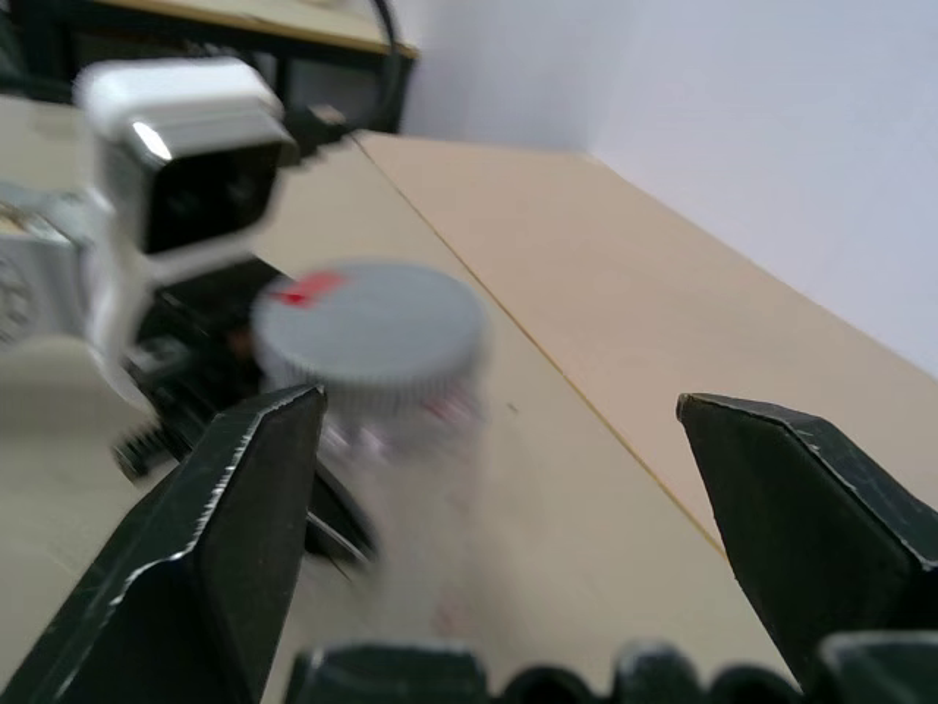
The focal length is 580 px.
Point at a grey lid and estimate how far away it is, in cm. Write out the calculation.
Location: (386, 333)
Edge pixels: (254, 335), (482, 335)
Span in the image = 482 - 254 = 228 px
Real span ~ 4.9 cm
Depth = focal length * real span / span in the image = 580 * 4.9 / 228 = 12.5 cm
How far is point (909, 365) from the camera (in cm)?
53.1
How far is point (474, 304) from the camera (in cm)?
14.2
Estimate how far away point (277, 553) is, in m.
0.076
